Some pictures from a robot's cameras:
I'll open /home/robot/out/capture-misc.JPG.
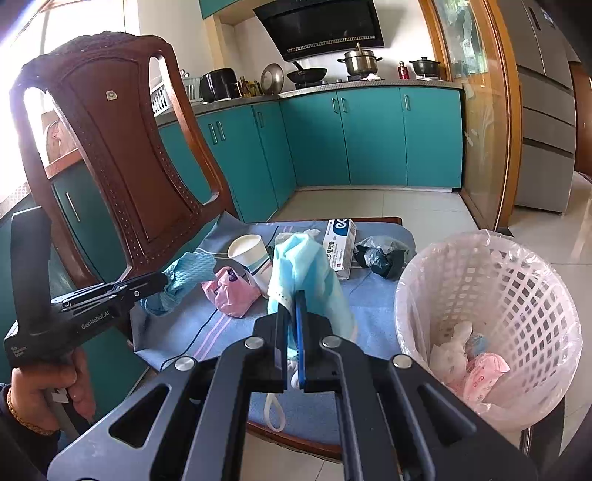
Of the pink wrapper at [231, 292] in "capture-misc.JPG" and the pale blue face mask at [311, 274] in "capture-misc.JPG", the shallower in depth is the pale blue face mask.
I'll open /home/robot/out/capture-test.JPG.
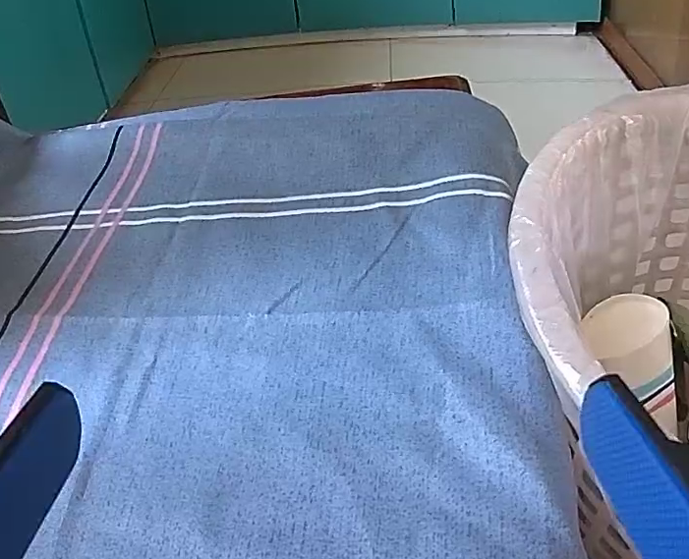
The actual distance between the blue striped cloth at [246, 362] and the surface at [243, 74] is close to 53.5 inches.
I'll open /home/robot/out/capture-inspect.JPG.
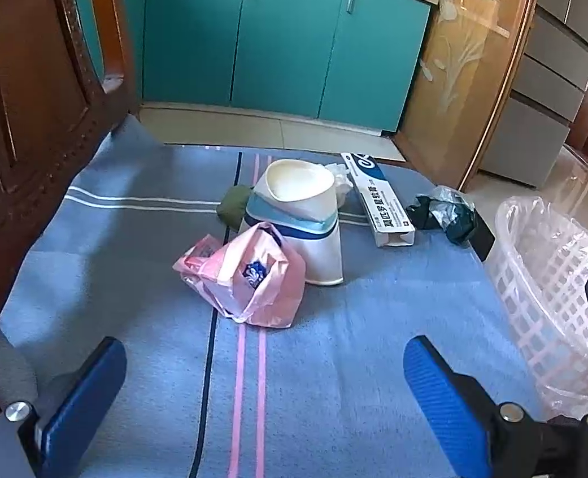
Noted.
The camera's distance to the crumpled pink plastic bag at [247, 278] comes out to 8.5 inches.
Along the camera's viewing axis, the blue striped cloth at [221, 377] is 8.1 inches out.
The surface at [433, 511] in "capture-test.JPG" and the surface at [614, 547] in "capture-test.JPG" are 2.9 inches apart.
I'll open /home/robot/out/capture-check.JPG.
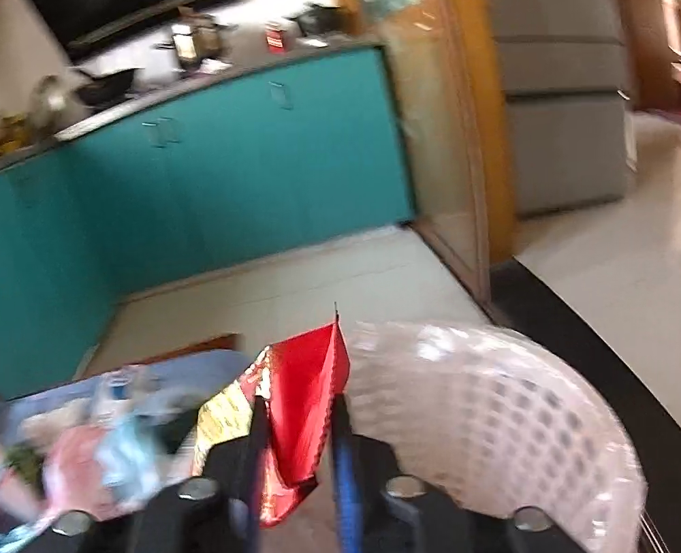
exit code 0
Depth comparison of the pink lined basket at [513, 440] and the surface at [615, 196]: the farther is the surface at [615, 196].
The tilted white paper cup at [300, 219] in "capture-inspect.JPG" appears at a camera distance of 9.3 inches.
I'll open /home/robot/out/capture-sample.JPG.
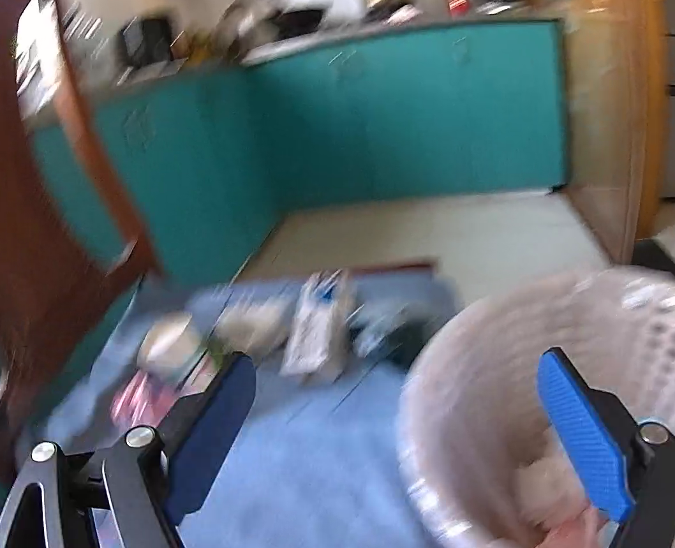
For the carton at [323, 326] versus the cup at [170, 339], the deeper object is the carton.
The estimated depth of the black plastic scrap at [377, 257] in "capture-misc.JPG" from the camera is 11.6 inches.
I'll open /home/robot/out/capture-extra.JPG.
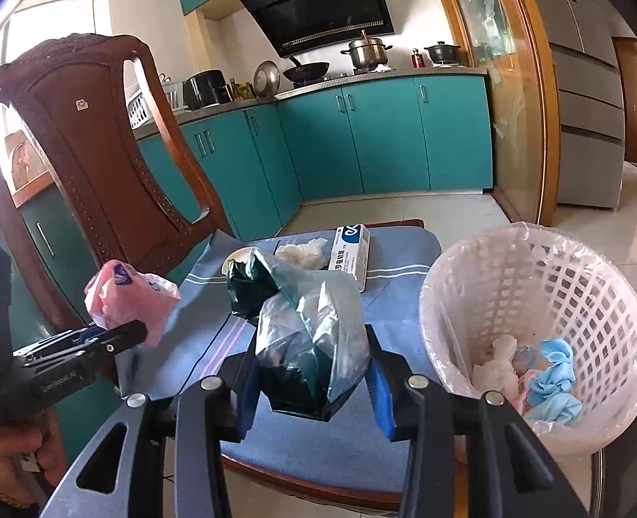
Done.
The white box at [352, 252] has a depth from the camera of 14.1 inches.
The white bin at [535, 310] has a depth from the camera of 11.3 inches.
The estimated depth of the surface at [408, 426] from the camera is 2.3 inches.
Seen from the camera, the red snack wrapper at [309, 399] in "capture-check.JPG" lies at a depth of 4.3 inches.
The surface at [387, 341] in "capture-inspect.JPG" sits 9.8 inches from the camera.
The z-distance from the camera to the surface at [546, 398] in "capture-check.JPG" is 10.4 inches.
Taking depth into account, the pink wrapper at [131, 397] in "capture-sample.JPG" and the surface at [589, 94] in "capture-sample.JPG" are 55.9 inches apart.
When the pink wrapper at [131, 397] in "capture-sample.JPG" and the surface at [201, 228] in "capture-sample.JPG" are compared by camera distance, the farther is the surface at [201, 228] in "capture-sample.JPG".
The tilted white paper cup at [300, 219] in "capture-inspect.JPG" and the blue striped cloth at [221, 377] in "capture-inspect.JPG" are 4.6 inches apart.
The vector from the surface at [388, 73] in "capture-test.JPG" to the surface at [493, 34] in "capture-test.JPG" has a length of 14.5 inches.
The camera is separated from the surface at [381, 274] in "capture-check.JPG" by 56.9 inches.
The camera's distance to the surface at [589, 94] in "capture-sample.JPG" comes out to 39.8 inches.
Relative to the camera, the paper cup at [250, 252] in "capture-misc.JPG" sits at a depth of 11.8 inches.
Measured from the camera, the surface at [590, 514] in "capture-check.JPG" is 7.3 inches away.
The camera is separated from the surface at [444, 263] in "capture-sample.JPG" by 49.4 inches.
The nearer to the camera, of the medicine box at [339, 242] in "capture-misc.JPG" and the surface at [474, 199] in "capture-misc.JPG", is the medicine box at [339, 242] in "capture-misc.JPG".
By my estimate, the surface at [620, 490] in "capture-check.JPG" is 6.6 inches from the camera.
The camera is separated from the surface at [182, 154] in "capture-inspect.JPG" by 15.6 inches.
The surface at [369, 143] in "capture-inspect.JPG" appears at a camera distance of 63.8 inches.
